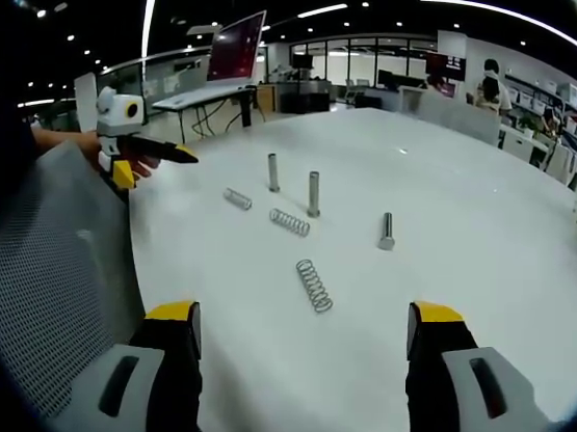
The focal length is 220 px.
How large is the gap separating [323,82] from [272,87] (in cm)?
131.9

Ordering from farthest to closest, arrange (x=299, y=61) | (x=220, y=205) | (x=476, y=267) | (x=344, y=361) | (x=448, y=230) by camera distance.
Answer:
(x=299, y=61)
(x=220, y=205)
(x=448, y=230)
(x=476, y=267)
(x=344, y=361)

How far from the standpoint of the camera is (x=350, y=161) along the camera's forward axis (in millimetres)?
426

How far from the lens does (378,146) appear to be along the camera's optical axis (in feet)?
1.657

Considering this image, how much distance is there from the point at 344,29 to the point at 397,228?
6376mm

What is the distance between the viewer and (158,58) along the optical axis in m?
3.813

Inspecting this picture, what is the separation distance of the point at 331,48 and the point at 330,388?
21.428 feet

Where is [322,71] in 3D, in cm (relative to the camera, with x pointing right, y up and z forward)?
(90.4, 395.9, 506.1)

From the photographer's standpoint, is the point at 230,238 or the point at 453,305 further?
the point at 230,238

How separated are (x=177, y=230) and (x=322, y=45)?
6.444 metres

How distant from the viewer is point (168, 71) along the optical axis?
404.4 cm

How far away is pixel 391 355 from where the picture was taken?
130 mm

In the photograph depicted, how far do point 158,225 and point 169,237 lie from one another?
0.040 m

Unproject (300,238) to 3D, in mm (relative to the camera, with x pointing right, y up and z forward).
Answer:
(14, -25, 249)

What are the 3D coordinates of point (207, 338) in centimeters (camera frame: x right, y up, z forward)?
(-6.7, -10.0, 15.2)

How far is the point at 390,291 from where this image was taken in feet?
0.590

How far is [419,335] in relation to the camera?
0.231ft

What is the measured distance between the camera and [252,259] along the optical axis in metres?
0.225

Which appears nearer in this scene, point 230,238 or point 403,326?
point 403,326

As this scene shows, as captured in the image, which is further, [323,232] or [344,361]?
[323,232]

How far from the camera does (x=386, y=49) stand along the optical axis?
3984 millimetres

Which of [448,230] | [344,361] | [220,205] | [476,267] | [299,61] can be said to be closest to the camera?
[344,361]

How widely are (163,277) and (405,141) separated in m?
0.656
